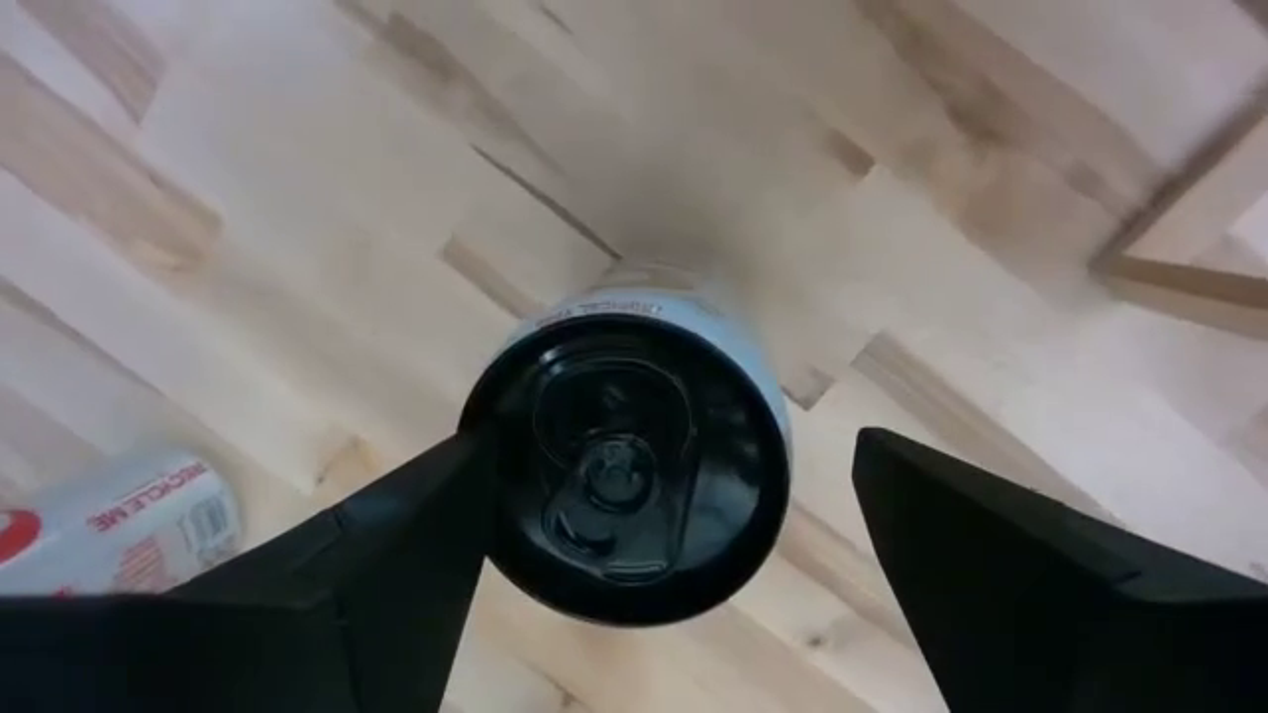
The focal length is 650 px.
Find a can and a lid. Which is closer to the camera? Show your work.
Can: at (129, 531), depth ≈ 23.9 cm
Lid: at (640, 442), depth ≈ 11.2 cm
Depths: 11.2 < 23.9
Closer: lid
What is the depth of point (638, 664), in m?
0.297
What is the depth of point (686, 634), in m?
0.291
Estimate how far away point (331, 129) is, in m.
0.248
